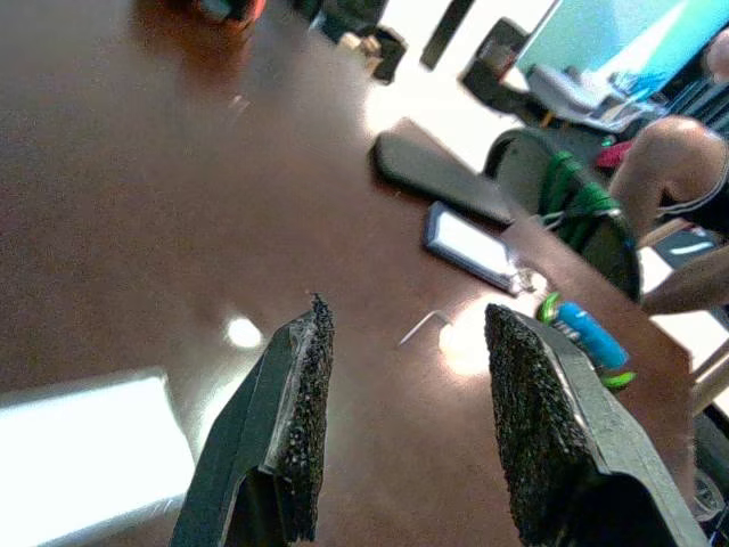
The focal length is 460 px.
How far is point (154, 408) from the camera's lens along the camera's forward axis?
0.184 meters

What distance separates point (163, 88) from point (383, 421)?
0.975 feet

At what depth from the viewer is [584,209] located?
67.4cm

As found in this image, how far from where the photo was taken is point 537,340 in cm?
8.6

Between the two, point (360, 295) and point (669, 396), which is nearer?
point (360, 295)

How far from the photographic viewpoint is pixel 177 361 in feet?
0.667

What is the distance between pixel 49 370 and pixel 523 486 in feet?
0.575

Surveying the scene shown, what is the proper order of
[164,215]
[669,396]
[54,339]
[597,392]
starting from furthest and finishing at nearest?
[669,396] > [164,215] > [54,339] > [597,392]

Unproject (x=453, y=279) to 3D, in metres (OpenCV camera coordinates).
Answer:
(0.071, 0.011, 0.363)

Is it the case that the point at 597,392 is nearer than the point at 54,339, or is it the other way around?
the point at 597,392

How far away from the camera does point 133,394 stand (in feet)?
0.604

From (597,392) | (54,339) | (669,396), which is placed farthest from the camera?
(669,396)

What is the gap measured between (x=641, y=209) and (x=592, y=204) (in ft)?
1.075

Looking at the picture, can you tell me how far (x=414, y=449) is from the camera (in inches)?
8.99

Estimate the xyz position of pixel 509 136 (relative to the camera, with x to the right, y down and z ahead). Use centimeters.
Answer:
(26.1, -23.1, 82.8)

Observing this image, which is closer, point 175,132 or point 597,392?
point 597,392

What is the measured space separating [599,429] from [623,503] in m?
0.010

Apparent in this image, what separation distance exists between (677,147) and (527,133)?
30.5 centimetres

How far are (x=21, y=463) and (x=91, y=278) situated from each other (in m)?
0.086

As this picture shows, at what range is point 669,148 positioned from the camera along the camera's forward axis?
859 mm

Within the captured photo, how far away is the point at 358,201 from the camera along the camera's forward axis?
1.232 feet

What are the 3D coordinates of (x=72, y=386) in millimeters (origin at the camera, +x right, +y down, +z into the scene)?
(-110, 46, 175)

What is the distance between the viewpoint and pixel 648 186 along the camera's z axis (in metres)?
0.891
